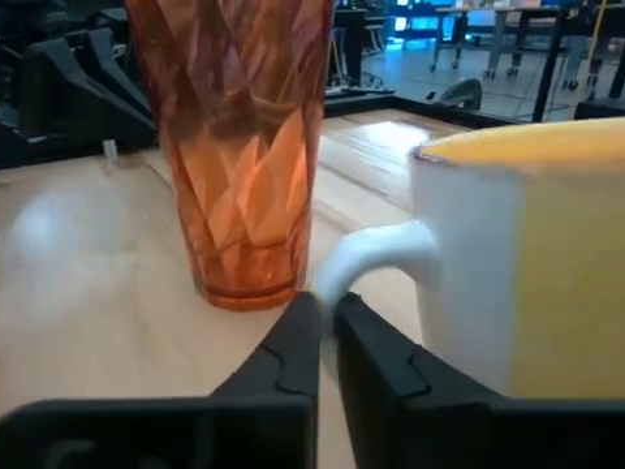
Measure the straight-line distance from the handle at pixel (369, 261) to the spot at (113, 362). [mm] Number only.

137

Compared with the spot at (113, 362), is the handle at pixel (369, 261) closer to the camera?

yes

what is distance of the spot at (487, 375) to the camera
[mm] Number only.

105

